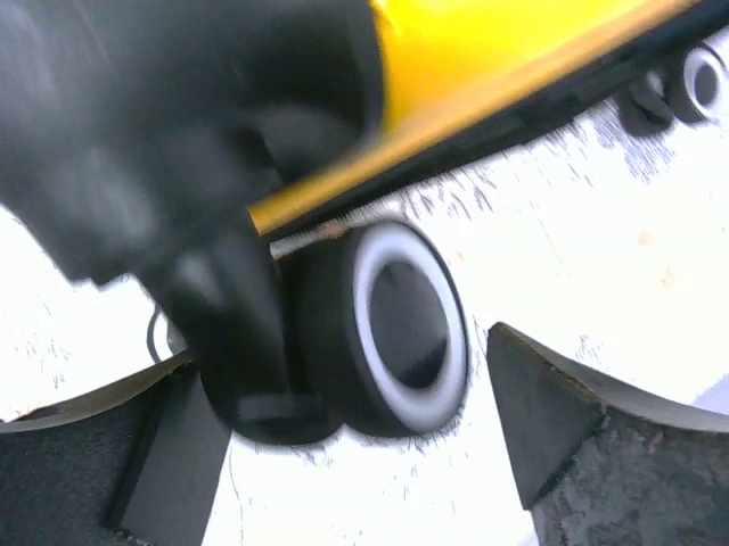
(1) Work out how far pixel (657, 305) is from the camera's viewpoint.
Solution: 15.1 inches.
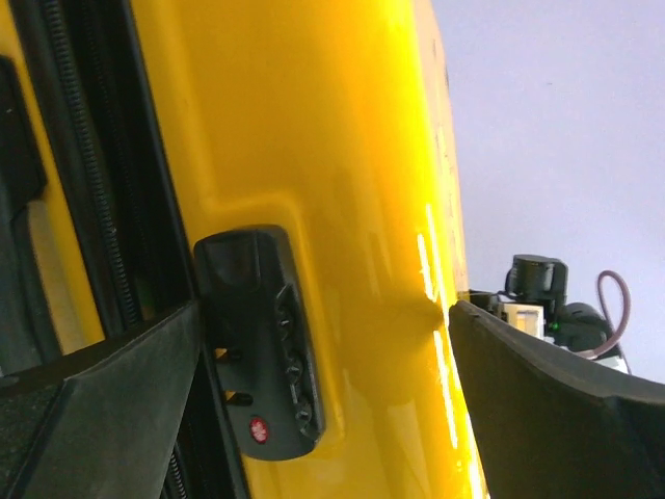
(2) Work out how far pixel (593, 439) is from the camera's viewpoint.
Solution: 2.6 inches.
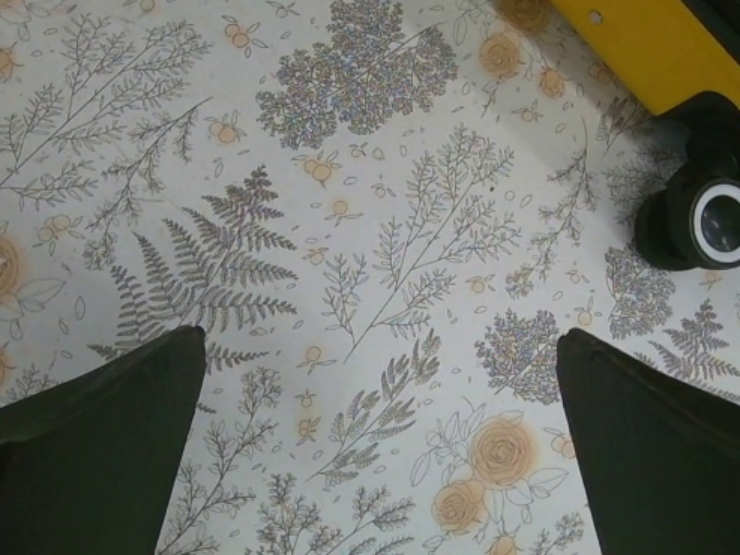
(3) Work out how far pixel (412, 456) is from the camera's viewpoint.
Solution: 13.5 inches.
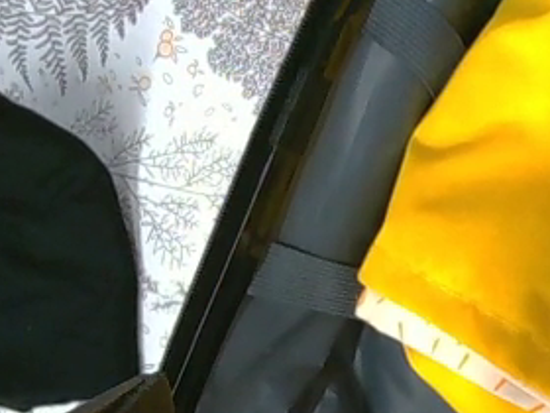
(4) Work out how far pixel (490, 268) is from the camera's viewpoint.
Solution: 10.5 inches.
